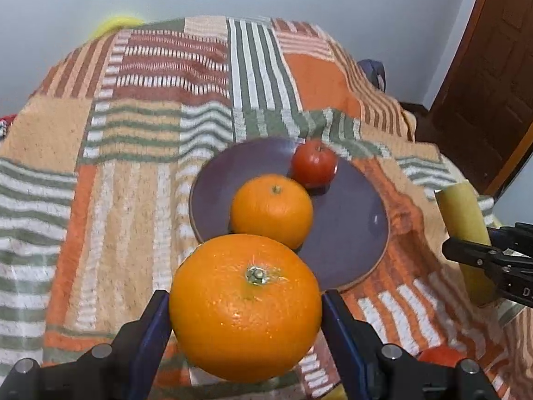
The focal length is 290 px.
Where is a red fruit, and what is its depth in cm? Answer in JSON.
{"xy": [313, 164], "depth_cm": 26.8}
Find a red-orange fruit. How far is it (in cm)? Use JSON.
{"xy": [440, 357], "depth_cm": 15.4}
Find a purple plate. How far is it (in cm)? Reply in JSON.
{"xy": [345, 225], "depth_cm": 26.4}
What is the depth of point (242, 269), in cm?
9.8
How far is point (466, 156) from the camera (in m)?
1.591
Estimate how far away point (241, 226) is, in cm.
21.9
